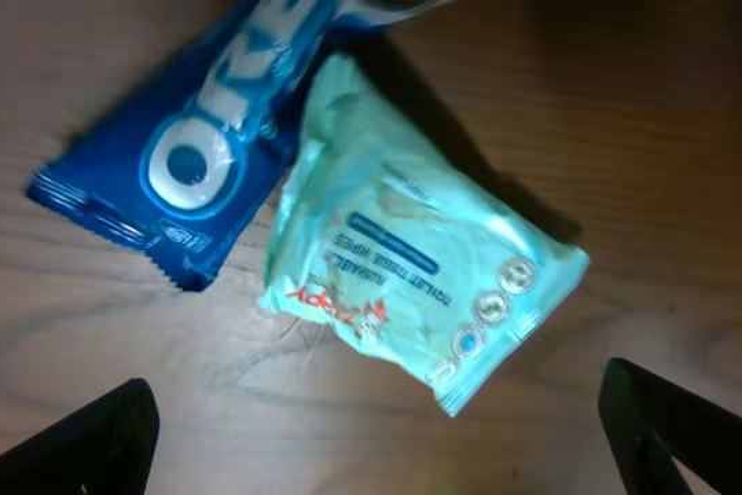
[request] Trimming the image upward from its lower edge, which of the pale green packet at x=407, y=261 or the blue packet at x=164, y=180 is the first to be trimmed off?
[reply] The pale green packet
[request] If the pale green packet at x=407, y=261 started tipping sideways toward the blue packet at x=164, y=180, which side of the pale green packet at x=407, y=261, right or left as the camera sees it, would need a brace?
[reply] Left
